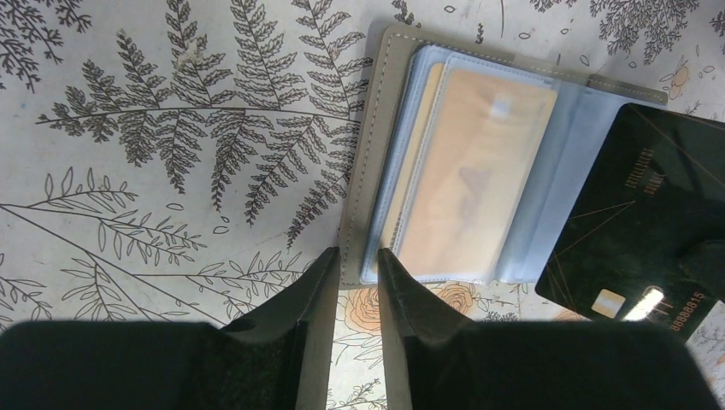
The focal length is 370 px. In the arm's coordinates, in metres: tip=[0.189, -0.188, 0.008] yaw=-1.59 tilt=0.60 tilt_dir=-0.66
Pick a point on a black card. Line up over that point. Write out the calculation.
Black card: at (648, 211)
Spot straight below the gripper: (354, 249)
Error right in the picture ≈ 0.095 m
Error up in the picture ≈ 0.023 m
Picture right, in the arm's axes = (cos(yaw), sin(yaw)) = (cos(-1.59), sin(-1.59)) = (-0.019, -1.000)
Picture up, in the arm's axes = (-sin(yaw), cos(yaw)) = (1.000, -0.019)
Move = error right * picture right + error up * picture up = 0.095 * (-0.019, -1.000) + 0.023 * (1.000, -0.019) = (0.021, -0.095) m
New position = tip + move = (0.189, -0.188) + (0.021, -0.095) = (0.210, -0.283) m
Distance to move = sqrt(0.021^2 + (-0.095)^2) = 0.097 m
Already lined up (within 0.02 m)? 0.097 >= 0.02, so no
